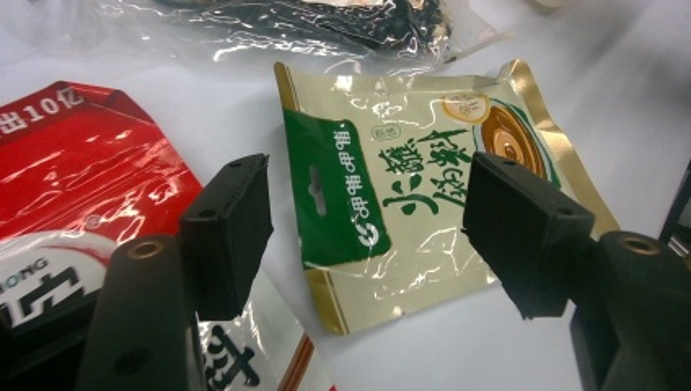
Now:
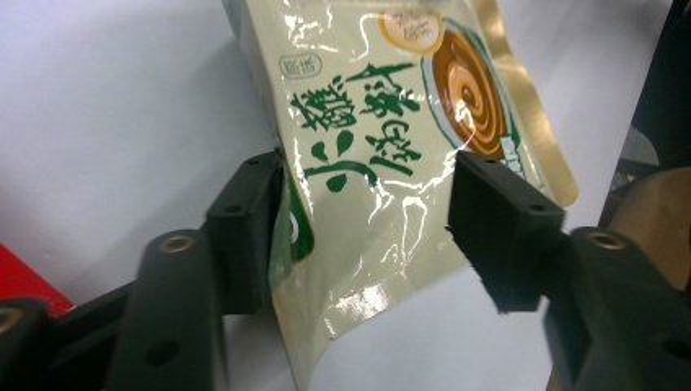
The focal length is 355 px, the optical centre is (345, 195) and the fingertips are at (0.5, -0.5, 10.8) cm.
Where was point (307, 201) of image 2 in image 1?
[387, 219]
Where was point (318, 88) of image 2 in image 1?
[398, 146]
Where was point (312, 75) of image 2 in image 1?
[393, 138]
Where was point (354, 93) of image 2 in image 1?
[422, 150]
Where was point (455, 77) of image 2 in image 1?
[499, 139]
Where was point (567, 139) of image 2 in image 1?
[611, 192]
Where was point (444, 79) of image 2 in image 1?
[490, 140]
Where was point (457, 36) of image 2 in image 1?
[501, 110]
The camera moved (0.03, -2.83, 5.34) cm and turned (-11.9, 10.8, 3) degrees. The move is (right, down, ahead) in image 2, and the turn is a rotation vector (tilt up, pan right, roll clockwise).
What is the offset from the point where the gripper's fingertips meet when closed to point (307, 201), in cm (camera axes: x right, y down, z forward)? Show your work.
Match in image 1: (387, 219)
Lens distortion: small
Without the rotation = (387, 219) rotated by (11.9, -10.8, -3) degrees = (319, 144)
Parallax in y = 144 − 201 = -57 px
Pixels from centre = 144 − 195 = -51 px
Depth = (focal length × move down − pixels from centre × move ahead) / parallax = (355 × (-2.83) − (-51) × 5.34) / (-57) = (-1004.65 − (-272.34)) / (-57) = -732.31 / (-57) = 12.8 cm
Right of the camera = (x − centre x) × depth / focal length = (307 − 345) × 12.8 / 355 = -1.4 cm
Down from the camera = (y − centre y) × depth / focal length = (201 − 195) × 12.8 / 355 = 0.2 cm
From the fingertips = (right, down, depth) − fingertips = (-1.4, 0.2, 12.8) − (0.5, -0.5, 10.8) = (-1.9, 0.7, 2.0) cm
Is that point where the fingertips would close? no
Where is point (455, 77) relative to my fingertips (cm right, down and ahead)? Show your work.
Match in image 1: (499, 139)
Lens distortion: small
Without the rotation = (499, 139) rotated by (11.9, -10.8, -3) degrees = (426, 59)
Parallax in x = 426 − 455 = -29 px
Pixels from centre = 426 − 345 = 81 px
Depth = (focal length × move right − pixels from centre × move ahead) / parallax = (355 × 0.03 − 81 × 5.34) / (-29) = (10.65 − 432.54) / (-29) = -421.89 / (-29) = 14.5 cm
Right of the camera = (x − centre x) × depth / focal length = (455 − 345) × 14.5 / 355 = 4.5 cm
Down from the camera = (y − centre y) × depth / focal length = (77 − 195) × 14.5 / 355 = -4.8 cm
From the fingertips = (right, down, depth) − fingertips = (4.5, -4.8, 14.5) − (0.5, -0.5, 10.8) = (4.0, -4.3, 3.7) cm
Is that point where the fingertips would close? no
